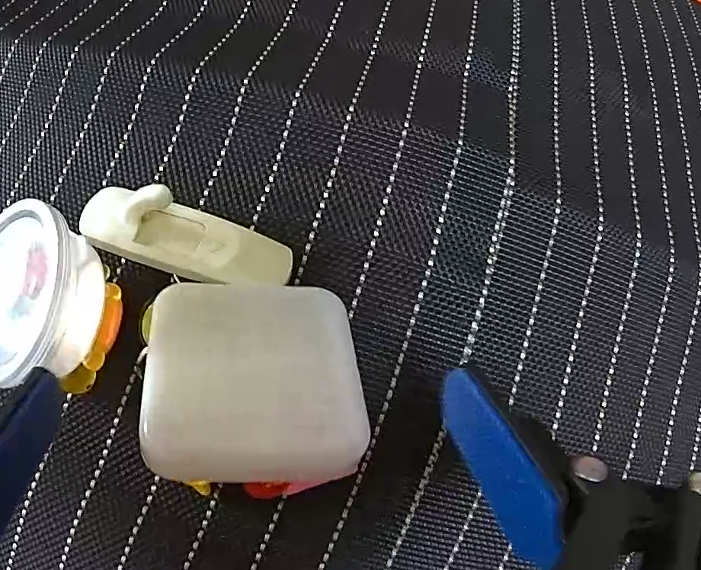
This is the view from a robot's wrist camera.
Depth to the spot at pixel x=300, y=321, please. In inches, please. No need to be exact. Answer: It's roughly 5 inches from the lens.
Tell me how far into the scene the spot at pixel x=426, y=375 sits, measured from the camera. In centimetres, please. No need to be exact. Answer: Depth: 15 centimetres.
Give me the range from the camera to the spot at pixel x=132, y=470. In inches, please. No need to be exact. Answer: Depth: 5 inches.
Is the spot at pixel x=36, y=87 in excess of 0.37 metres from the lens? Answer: no
